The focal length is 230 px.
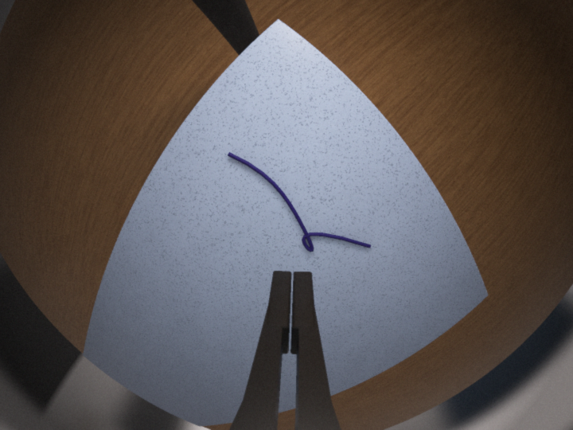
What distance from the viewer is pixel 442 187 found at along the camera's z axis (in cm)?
107.4

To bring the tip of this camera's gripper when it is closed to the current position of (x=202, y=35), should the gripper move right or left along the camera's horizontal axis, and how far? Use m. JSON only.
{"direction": "left", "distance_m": 0.426}

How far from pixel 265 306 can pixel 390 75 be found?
3.689ft

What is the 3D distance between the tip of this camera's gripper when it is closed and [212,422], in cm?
127.0

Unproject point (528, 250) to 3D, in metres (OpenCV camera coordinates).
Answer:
(2.188, 0.321, 1.201)

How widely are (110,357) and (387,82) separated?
1.754m

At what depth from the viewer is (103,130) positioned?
102.0cm

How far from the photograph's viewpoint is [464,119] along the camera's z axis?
923 mm

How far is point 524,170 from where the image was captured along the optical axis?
0.975 m

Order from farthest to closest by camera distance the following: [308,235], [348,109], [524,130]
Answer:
[524,130], [308,235], [348,109]

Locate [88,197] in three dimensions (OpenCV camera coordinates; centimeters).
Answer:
(-140.2, -12.7, 118.1)

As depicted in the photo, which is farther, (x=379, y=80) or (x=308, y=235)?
(x=379, y=80)

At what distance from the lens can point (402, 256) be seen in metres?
0.369

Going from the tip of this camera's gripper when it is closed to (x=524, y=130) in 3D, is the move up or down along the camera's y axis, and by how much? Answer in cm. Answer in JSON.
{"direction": "up", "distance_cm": 62.2}

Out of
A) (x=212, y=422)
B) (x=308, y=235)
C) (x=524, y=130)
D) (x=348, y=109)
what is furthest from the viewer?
(x=524, y=130)

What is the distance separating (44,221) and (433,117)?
3.159 meters

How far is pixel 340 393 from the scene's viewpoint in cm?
188.8

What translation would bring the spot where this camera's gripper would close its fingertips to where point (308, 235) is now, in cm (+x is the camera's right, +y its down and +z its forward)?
(3.2, -0.3, 24.8)

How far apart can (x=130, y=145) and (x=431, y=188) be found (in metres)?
1.404

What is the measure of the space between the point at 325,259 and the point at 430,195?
0.212 metres

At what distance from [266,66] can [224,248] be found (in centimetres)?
29.5

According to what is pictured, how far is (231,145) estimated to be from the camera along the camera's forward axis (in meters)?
0.314

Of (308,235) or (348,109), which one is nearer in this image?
(348,109)

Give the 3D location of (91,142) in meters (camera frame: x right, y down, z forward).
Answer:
(-1.274, -0.475, 1.043)

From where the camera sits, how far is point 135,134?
3.386ft

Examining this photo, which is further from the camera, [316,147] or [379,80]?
[379,80]

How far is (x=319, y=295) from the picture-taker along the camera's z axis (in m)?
0.404
